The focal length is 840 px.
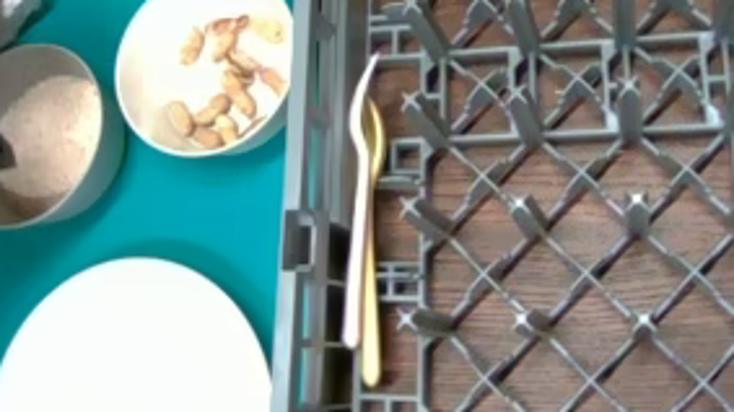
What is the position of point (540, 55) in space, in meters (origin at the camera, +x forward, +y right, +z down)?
(0.475, 0.100, -0.086)

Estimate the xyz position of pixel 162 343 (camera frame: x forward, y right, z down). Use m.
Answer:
(0.519, -0.122, 0.081)

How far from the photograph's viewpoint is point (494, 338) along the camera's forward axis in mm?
463

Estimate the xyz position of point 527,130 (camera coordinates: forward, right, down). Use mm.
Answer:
(460, 88, -42)

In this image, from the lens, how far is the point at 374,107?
467 mm

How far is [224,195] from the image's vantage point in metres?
0.532

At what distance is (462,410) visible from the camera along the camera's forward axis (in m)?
0.455

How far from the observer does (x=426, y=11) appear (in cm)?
46.2

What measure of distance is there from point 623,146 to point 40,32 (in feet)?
1.355

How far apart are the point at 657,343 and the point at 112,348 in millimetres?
317

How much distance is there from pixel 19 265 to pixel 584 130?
375mm

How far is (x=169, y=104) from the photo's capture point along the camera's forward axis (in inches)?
21.48

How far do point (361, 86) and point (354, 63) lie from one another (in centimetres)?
2.7

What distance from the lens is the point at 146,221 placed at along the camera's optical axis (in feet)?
1.789

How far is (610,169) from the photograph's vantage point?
46.1 centimetres

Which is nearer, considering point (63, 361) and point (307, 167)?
point (307, 167)

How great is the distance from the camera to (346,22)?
18.58 inches

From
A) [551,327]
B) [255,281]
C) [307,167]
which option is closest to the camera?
[307,167]

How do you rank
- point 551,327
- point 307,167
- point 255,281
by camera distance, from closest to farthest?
point 307,167
point 551,327
point 255,281

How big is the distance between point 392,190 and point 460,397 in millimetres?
119

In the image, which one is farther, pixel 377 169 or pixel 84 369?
pixel 84 369

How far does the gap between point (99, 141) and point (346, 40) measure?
0.168 metres

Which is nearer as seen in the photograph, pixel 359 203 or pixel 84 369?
pixel 359 203
